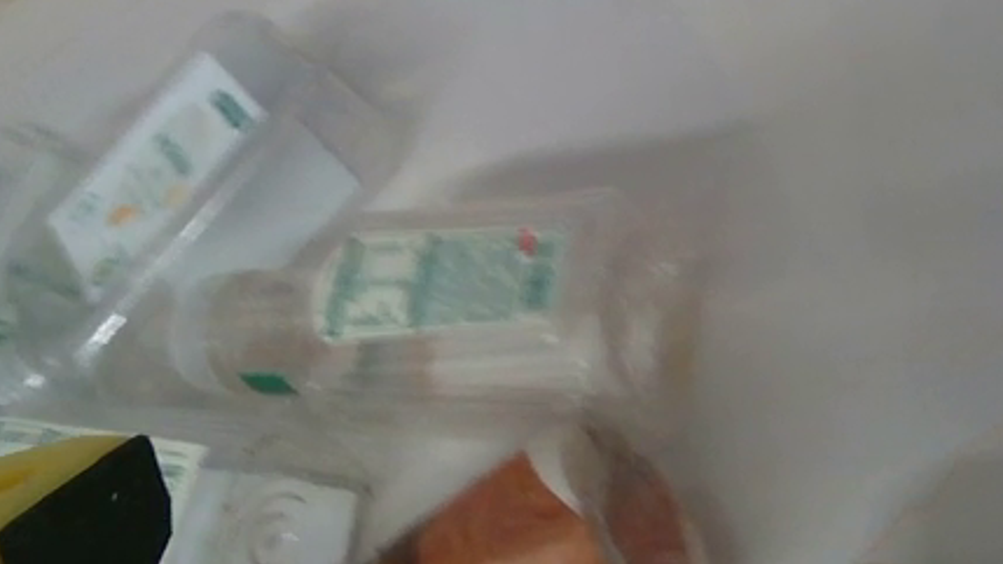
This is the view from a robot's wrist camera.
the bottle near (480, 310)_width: 2.1in
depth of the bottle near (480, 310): 9.0in
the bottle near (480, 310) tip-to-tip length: 6.4in
